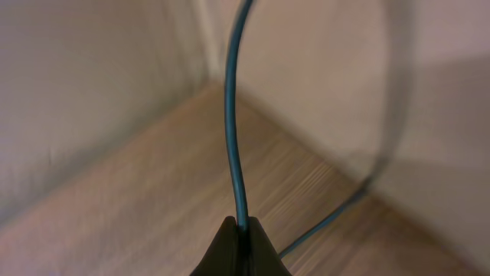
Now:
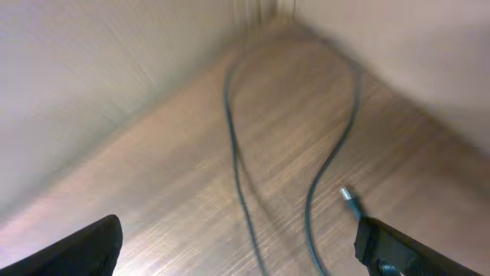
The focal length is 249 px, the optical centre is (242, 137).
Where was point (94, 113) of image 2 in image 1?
out of view
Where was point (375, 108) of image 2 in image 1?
[313, 184]
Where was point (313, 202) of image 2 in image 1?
out of view
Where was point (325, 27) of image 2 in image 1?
[256, 95]
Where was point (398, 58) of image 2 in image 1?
[329, 128]
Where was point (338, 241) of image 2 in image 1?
out of view
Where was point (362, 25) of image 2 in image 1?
[288, 94]
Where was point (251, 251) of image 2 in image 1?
out of view
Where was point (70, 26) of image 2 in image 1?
out of view
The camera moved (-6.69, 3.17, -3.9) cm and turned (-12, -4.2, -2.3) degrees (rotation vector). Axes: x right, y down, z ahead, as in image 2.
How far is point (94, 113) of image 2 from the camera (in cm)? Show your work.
In image 1: out of view, so can't triangulate
Estimated depth: about 30.7 cm
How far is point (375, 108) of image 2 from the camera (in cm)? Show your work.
In image 1: (313, 184)
Lens distortion: small
Without the rotation = (313, 184) rotated by (12, 4.2, 2.3) degrees = (331, 135)
Shift in x = 331 - 375 = -44 px
Pixels from centre = 331 - 242 = 89 px
Depth = (focal length * move right - pixels from centre * move ahead) / shift = (249 * (-6.69) - 89 * (-3.9)) / (-44) = (-1665.81 - (-347.1)) / (-44) = -1318.71 / (-44) = 30.0 cm
